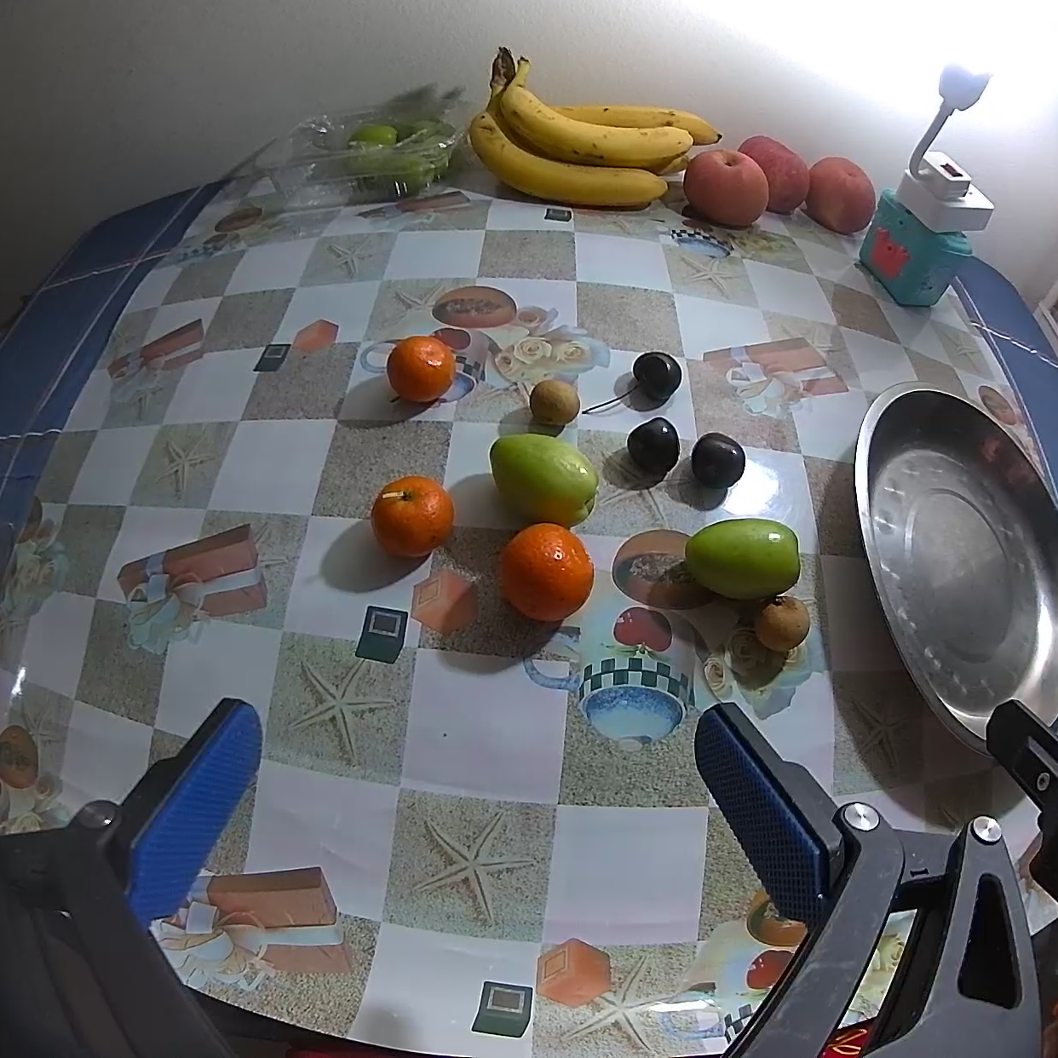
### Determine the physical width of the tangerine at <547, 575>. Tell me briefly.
The tangerine at <547, 575> is roughly 3.9 centimeters across.

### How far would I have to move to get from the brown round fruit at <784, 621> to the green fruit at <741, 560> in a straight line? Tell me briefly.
Straight-line distance, the brown round fruit at <784, 621> to the green fruit at <741, 560>: 3.5 centimeters.

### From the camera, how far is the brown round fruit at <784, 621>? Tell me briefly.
Along the camera's viewing axis, the brown round fruit at <784, 621> is 19.8 centimeters out.

